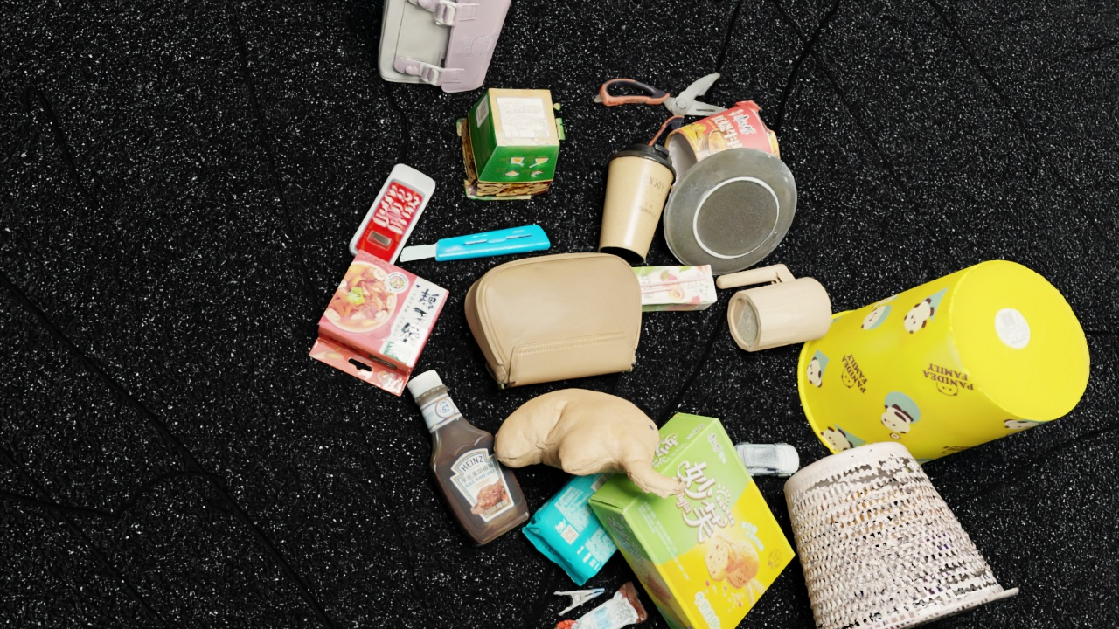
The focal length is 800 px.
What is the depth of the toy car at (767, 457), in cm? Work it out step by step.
Opposite edges: (739, 457), (799, 458)
Actual size across the line of sight ≈ 7.4 cm
Size in the image = √((799 − 739)² + (458 − 457)²) = 60 px
Depth = focal length × actual size ÷ size in the image = 800 × 7.4 ÷ 60 = 98.7 cm
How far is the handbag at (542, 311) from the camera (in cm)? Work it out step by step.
Opposite edges: (466, 319), (641, 319)
Actual size across the line of sight ≈ 20.6 cm
Size in the image = 641 − 466 = 175 px
Depth = focal length × actual size ÷ size in the image = 800 × 20.6 ÷ 175 = 94.2 cm
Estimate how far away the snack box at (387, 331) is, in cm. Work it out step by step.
Opposite edges: (400, 268), (350, 375)
Actual size across the line of sight ≈ 13.3 cm
Size in the image = √((400 − 350)² + (375 − 268)²) = 118 px
Depth = focal length × actual size ÷ size in the image = 800 × 13.3 ÷ 118 = 90.2 cm
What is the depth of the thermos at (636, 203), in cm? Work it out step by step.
Opposite edges: (649, 144), (613, 253)
Actual size across the line of sight ≈ 14.8 cm
Size in the image = √((649 − 613)² + (253 − 144)²) = 115 px
Depth = focal length × actual size ÷ size in the image = 800 × 14.8 ÷ 115 = 103.0 cm
